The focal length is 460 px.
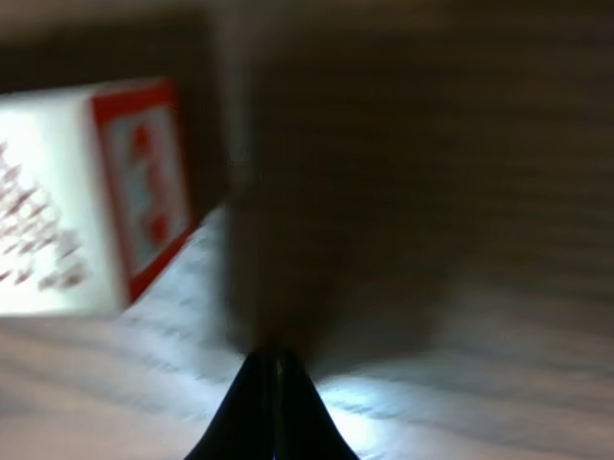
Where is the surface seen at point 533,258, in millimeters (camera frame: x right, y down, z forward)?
(39, 5, 85)

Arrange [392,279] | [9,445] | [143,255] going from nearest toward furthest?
[143,255] → [392,279] → [9,445]

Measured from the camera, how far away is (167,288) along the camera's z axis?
0.305 feet

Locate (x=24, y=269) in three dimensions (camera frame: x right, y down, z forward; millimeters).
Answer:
(-38, 5, 59)

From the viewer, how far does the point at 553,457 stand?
0.321ft

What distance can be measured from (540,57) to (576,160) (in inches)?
0.70

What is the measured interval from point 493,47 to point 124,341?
0.090 meters

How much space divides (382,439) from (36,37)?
105 mm

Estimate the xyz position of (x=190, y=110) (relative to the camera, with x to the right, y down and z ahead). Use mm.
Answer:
(-21, -21, 81)

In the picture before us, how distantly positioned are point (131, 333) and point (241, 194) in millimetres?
41

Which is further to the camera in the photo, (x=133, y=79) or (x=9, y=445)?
(x=9, y=445)

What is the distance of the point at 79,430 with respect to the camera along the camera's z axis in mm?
108

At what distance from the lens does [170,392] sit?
0.333 ft

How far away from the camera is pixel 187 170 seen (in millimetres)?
84

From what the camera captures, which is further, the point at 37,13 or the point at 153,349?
the point at 153,349

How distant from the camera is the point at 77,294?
0.060 metres

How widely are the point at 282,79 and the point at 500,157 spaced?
0.039 metres

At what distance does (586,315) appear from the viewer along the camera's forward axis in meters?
0.087

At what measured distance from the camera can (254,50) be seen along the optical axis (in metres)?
0.077

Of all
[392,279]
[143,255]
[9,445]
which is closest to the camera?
[143,255]

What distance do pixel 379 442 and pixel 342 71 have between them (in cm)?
7.6

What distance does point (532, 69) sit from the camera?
74 mm
